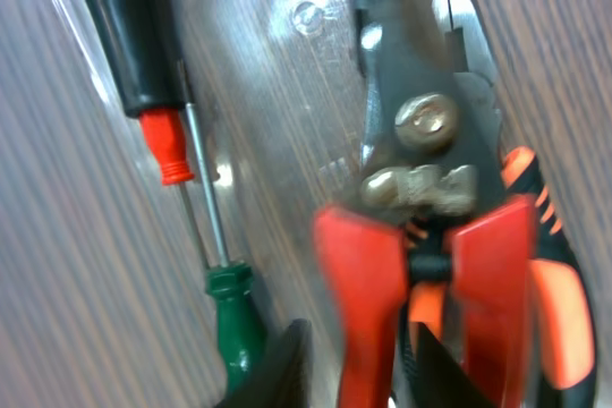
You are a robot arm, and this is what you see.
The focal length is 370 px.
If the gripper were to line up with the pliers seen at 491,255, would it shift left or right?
Right.
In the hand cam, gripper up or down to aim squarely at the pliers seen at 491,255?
Up.
